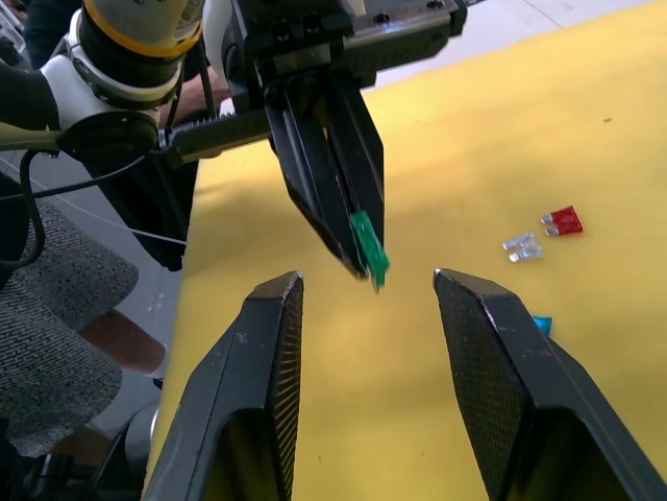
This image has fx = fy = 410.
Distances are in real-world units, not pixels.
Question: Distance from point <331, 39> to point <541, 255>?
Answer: Approximately 17.9 cm.

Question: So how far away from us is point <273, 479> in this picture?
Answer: 6.5 cm from the camera.

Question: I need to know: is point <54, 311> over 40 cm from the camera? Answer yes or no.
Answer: Yes.

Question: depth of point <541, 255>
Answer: Maybe 24.2 cm.

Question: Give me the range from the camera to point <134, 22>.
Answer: Around 21.5 cm.

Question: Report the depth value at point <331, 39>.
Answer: Point <331, 39> sits about 13.6 cm away.

